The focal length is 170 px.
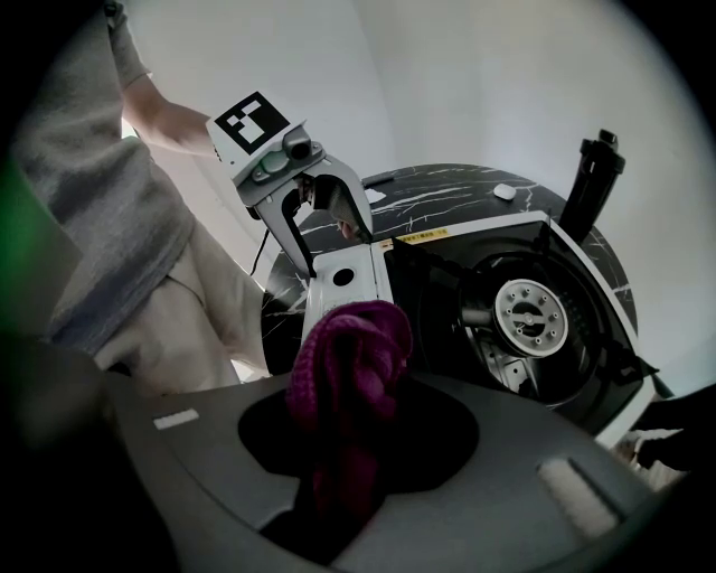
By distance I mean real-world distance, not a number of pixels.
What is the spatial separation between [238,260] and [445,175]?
0.813m

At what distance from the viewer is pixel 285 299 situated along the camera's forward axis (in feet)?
0.957

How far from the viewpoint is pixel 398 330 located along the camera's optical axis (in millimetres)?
104

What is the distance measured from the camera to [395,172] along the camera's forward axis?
520mm

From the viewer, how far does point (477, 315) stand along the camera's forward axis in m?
0.126

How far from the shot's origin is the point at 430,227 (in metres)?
0.305

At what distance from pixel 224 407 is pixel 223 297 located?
0.701 ft

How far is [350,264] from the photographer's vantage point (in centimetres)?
18.1

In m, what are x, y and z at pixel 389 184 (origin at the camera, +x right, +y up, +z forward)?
(0.090, 0.311, 0.470)

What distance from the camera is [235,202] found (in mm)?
507

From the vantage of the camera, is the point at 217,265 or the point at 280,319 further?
the point at 280,319

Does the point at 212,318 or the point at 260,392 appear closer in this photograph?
the point at 260,392

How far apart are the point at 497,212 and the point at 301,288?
42.6 centimetres

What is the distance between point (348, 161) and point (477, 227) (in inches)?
32.64

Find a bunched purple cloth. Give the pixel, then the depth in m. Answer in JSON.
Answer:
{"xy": [347, 376], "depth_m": 0.077}

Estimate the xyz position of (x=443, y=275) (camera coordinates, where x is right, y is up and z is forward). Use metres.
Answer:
(0.073, 0.008, 0.140)

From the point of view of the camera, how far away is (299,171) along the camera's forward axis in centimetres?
14.9

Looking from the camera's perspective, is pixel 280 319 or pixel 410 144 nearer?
pixel 280 319
